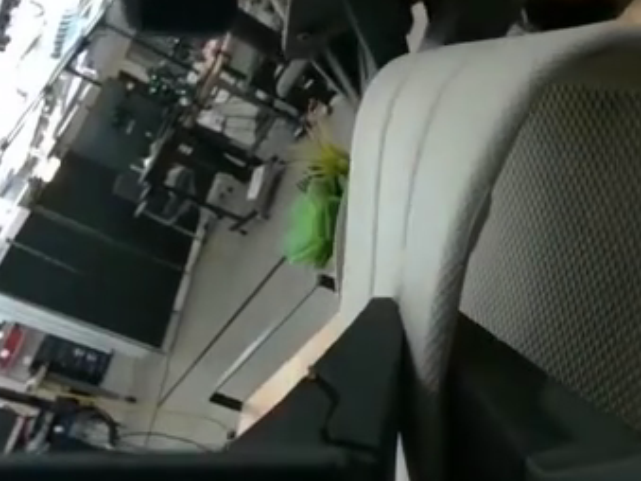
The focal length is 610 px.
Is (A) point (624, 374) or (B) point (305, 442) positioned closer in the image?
(B) point (305, 442)

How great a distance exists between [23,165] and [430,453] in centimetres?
555.3

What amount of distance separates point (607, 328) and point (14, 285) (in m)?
5.53

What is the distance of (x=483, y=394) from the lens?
2.74 inches

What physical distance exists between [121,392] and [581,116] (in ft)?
18.57

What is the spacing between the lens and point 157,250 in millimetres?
5539

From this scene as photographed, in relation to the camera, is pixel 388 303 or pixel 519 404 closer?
pixel 519 404

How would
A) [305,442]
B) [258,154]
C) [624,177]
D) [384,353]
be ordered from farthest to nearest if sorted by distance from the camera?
[258,154], [624,177], [384,353], [305,442]

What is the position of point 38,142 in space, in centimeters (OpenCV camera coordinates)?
(-229.0, -79.8, 507.6)

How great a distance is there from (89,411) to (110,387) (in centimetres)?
243.9

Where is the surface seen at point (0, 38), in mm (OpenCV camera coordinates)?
(-2435, -1541, 4724)

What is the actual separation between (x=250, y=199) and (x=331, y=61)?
15.066 feet

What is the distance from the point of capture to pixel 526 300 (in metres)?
0.14

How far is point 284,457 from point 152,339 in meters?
5.58

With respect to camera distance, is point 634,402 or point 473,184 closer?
point 473,184

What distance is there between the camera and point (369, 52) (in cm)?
18.4

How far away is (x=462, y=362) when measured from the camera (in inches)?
3.13

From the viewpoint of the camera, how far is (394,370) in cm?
7.8

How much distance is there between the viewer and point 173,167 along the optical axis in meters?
4.74

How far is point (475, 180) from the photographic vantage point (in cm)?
8.5

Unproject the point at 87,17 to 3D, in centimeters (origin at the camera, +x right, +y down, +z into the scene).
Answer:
(-184.2, -176.8, 488.4)

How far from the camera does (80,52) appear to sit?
4874 mm

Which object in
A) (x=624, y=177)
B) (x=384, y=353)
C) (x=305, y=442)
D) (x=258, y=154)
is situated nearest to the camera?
(x=305, y=442)
